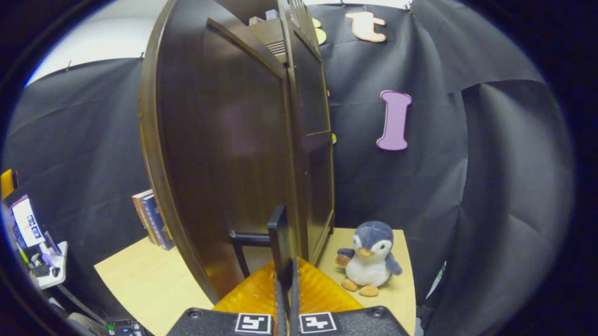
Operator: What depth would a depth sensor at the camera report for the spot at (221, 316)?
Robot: The camera is 53 millimeters from the spot at (221, 316).
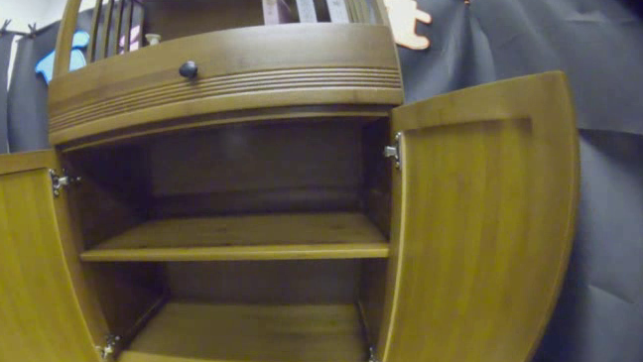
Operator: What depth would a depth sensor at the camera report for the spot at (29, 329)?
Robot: The camera is 278 millimeters from the spot at (29, 329).
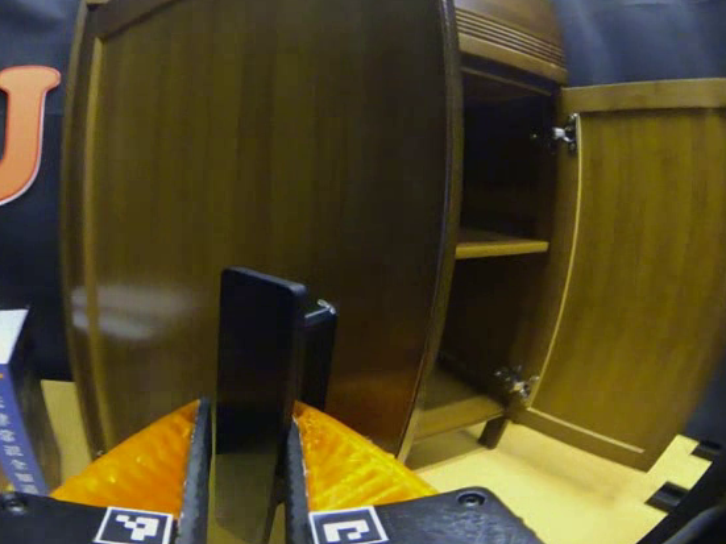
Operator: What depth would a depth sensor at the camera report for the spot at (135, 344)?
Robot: The camera is 241 millimeters from the spot at (135, 344).
